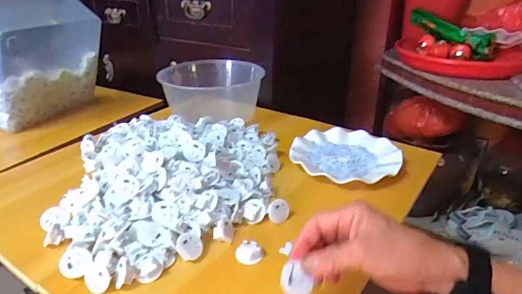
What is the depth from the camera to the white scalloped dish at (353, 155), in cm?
66.1
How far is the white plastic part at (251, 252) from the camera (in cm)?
45.8
